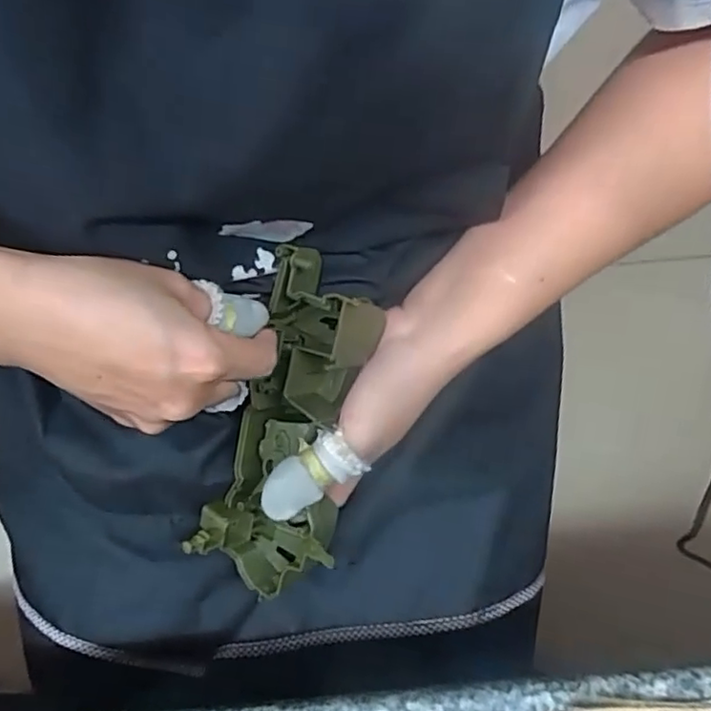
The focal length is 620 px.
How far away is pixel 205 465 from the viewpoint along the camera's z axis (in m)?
0.35

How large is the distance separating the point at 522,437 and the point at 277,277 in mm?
186

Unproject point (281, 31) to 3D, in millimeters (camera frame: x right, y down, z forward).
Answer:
(-25, -98, 205)

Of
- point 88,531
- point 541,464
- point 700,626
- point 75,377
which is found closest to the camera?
point 75,377

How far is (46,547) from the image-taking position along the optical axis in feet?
1.21

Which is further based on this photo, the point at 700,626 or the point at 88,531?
the point at 700,626

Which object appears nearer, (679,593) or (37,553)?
(37,553)

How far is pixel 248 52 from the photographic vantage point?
0.680 feet

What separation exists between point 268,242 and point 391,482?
15.2 centimetres

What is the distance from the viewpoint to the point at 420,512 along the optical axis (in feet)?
1.18

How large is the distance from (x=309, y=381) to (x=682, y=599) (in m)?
0.79

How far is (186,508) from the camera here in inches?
14.03

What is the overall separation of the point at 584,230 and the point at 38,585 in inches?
14.83

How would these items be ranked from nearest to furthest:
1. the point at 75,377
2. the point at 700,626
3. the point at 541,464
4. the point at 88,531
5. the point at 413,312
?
the point at 75,377
the point at 413,312
the point at 88,531
the point at 541,464
the point at 700,626

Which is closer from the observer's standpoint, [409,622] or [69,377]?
[69,377]

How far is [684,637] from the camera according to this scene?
83.8cm

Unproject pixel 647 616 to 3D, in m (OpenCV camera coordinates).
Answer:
(0.404, 0.373, 0.877)

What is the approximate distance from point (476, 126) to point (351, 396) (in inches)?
4.97

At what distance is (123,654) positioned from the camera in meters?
0.36

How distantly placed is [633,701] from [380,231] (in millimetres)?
225

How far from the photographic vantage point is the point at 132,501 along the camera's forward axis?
1.164 feet

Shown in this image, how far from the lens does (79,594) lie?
1.176ft

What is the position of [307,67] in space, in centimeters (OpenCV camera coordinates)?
(-1.7, -9.1, 21.3)
